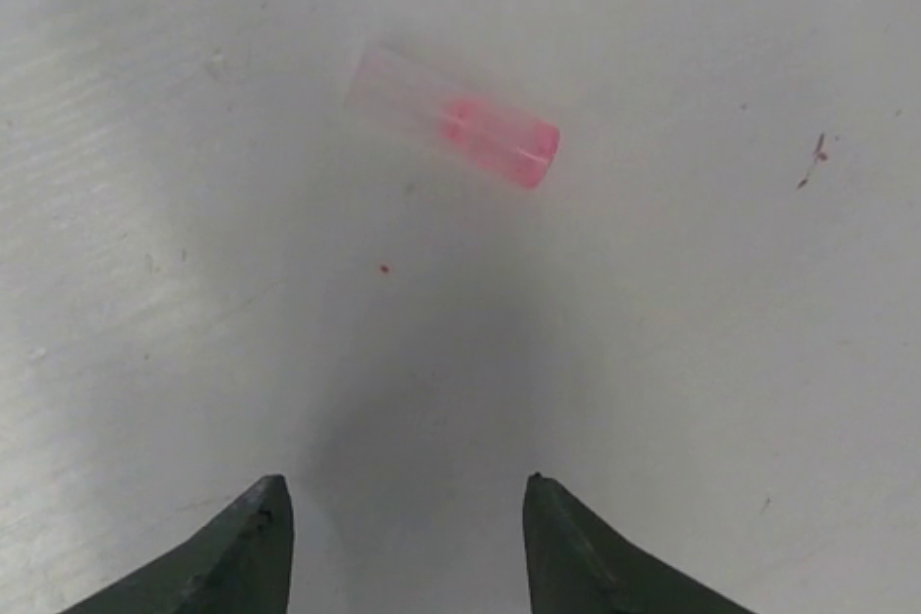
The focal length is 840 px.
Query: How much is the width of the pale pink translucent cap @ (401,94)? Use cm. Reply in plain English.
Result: A gripper closing on the pale pink translucent cap @ (401,94) needs an opening of about 1.2 cm.
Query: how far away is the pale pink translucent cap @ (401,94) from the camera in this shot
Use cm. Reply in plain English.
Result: From the lens, the pale pink translucent cap @ (401,94) is about 15.6 cm away.
